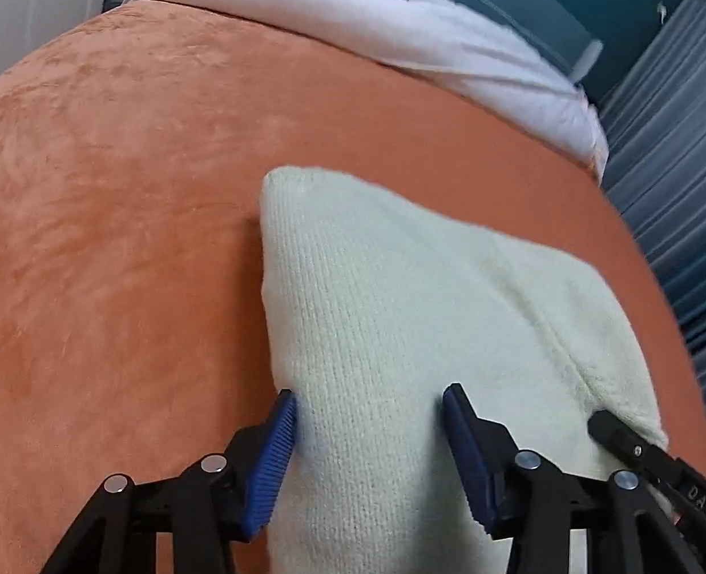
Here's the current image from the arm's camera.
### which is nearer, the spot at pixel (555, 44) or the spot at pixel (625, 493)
spot at pixel (625, 493)

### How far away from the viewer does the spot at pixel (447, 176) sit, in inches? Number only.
16

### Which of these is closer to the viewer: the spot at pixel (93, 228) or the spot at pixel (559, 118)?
spot at pixel (93, 228)

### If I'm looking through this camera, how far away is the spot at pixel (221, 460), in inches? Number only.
3

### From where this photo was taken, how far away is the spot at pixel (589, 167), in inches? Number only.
42

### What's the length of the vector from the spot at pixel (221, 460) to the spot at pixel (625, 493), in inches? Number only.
4

